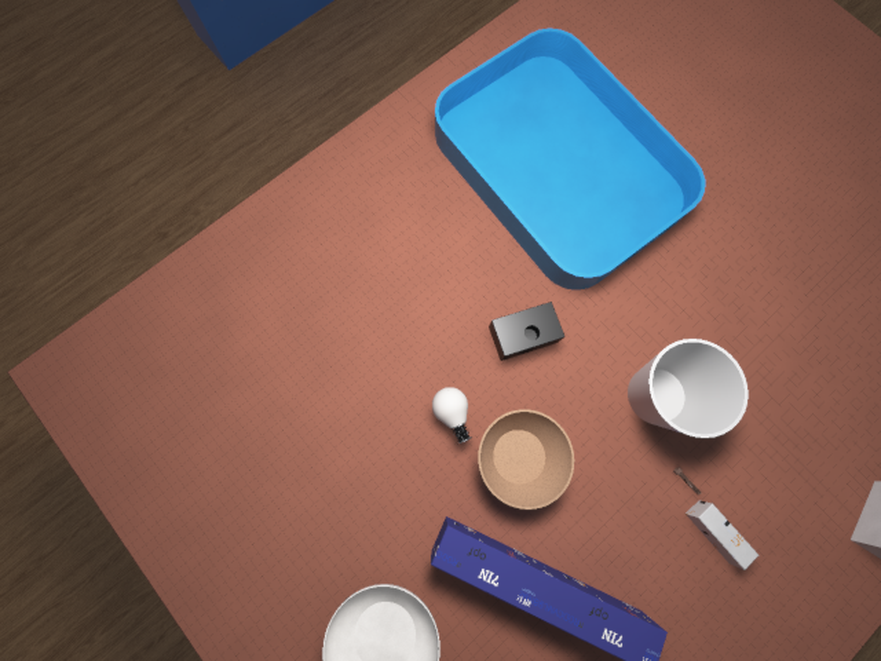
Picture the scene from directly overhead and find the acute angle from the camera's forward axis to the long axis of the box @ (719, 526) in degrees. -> 42
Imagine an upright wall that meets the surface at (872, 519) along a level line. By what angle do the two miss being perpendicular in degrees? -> 90
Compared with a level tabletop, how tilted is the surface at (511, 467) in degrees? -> 0
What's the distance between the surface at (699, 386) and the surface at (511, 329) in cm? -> 19.8
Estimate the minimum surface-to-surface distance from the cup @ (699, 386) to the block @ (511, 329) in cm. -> 8.0
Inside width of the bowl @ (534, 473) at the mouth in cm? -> 8.7
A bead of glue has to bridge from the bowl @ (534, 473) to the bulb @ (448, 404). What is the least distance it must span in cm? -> 1.4
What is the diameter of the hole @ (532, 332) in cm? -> 1.6
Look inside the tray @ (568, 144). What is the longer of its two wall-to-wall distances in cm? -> 27.0
